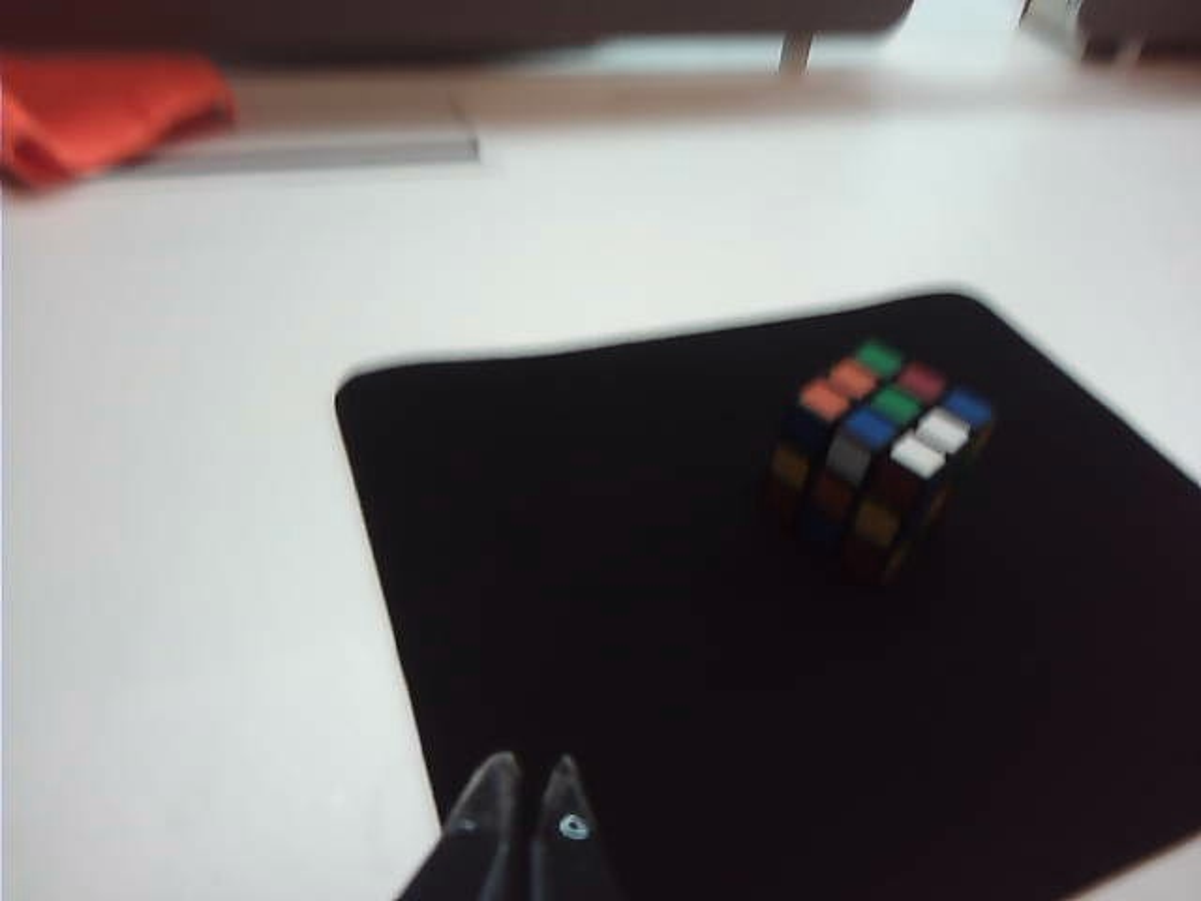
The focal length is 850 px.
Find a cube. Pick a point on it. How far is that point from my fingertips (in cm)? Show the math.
Where the fingertips would meet: at (533, 794), depth ≈ 9.5 cm
Cube: at (882, 440), depth ≈ 29.8 cm
Forward = object depth − fingertip depth = 29.8 − 9.5 = 20.3 cm
Right of the fingertips ≈ 10.2 cm
Down from the fingertips ≈ -4.2 cm
Total distance = √(forward² + right² + down²) = √(20.3² + 10.2² + (-4.2)²) = 23.1 cm
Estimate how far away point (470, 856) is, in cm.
8.0
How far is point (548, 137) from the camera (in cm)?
58.4
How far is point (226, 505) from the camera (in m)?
0.319
